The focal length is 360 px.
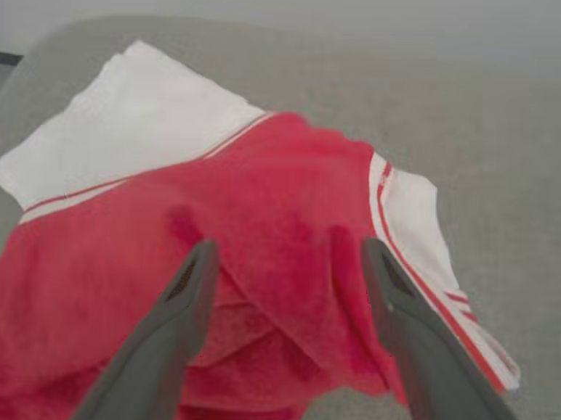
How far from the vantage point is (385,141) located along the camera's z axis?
11.60 inches

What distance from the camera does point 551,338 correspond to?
22.4 cm

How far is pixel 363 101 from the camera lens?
0.318 meters

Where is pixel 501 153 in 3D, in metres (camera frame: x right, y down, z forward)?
(0.192, -0.049, 0.301)

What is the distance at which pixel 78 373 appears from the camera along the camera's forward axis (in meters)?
0.171

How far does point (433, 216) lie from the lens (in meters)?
0.261

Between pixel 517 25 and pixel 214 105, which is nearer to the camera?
pixel 214 105

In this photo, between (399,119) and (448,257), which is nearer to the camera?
(448,257)

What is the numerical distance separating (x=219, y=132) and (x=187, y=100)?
4.7 cm

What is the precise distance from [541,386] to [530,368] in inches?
0.43

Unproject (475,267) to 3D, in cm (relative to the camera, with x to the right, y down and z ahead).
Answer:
(13.4, 4.0, 24.3)

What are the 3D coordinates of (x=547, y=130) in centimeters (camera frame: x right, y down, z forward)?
(25.0, -7.4, 31.8)

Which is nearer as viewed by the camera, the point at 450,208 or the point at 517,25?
the point at 450,208

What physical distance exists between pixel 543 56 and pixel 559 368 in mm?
387

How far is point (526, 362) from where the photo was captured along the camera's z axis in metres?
0.216

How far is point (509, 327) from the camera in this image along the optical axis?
22.5cm

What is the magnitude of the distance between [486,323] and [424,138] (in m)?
0.154

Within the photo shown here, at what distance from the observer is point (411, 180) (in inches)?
10.79

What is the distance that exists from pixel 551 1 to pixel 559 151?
18.7 cm

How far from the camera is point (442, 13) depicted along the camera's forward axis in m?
0.394

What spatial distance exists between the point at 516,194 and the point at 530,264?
0.061 m
